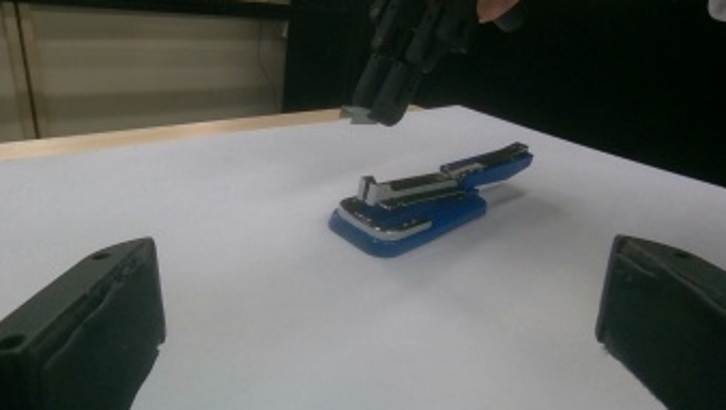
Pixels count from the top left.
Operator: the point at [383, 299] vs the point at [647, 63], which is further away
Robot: the point at [647, 63]
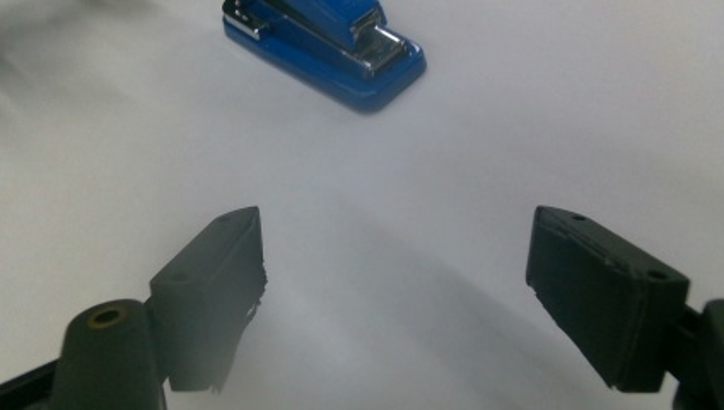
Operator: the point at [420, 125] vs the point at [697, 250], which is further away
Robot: the point at [420, 125]
